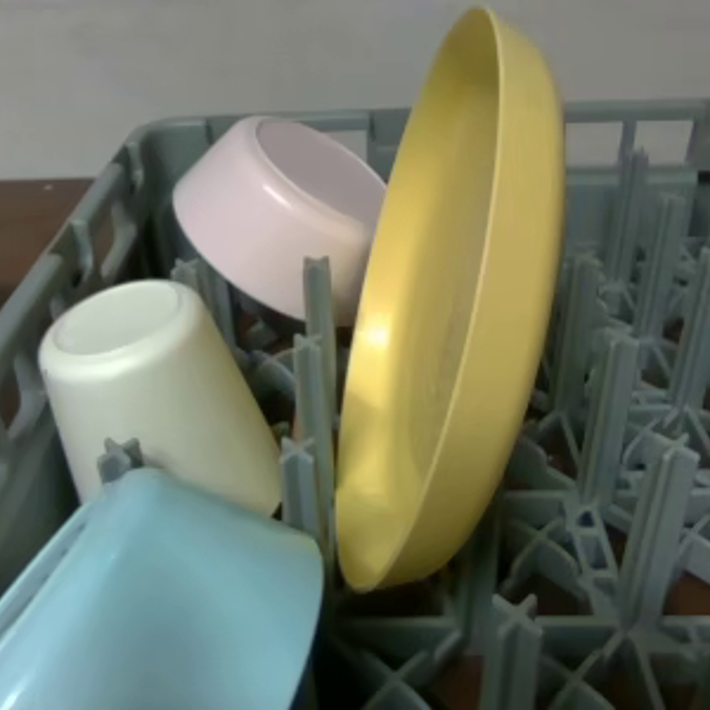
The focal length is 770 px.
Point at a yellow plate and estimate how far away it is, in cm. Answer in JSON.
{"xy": [498, 226], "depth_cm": 16.4}
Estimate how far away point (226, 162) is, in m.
0.35
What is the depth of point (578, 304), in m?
0.34
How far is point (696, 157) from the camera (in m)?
0.44
